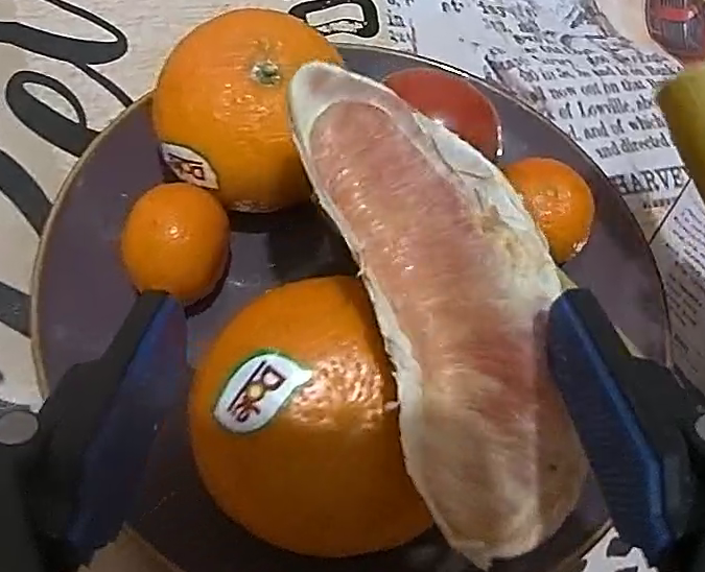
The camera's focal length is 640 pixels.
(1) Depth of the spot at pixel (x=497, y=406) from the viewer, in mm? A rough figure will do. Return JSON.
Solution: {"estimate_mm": 113}
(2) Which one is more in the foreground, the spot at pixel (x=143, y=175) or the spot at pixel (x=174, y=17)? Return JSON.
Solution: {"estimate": "spot at pixel (x=143, y=175)"}
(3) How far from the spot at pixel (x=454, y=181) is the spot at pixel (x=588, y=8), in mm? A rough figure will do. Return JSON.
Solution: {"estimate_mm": 233}
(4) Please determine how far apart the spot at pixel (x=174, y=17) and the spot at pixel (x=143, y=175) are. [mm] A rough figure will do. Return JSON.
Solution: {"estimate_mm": 101}
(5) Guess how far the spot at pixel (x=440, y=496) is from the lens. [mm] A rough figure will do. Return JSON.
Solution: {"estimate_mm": 105}
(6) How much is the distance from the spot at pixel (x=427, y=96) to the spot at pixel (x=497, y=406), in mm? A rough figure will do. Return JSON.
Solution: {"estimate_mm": 103}
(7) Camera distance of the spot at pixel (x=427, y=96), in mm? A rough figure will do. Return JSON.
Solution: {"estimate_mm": 181}
